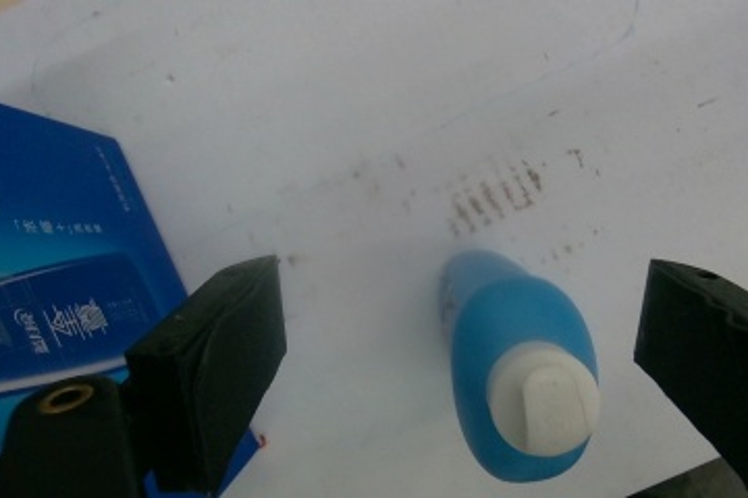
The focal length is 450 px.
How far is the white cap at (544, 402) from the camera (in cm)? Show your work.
Actual span ≈ 3.2 cm
Endpoints: (544, 343), (544, 455)
Apparent span = 455 - 343 = 112 px
Depth = focal length · actual span / apparent span = 450 · 3.2 / 112 = 12.9 cm
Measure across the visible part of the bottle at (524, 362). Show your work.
Actual span ≈ 5.0 cm
Endpoints: (451, 374), (592, 352)
Apparent span = √((592 - 451)² + (374 - 352)²) = 143 px
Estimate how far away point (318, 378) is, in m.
0.326
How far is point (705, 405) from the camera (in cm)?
8.1
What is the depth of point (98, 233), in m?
0.260
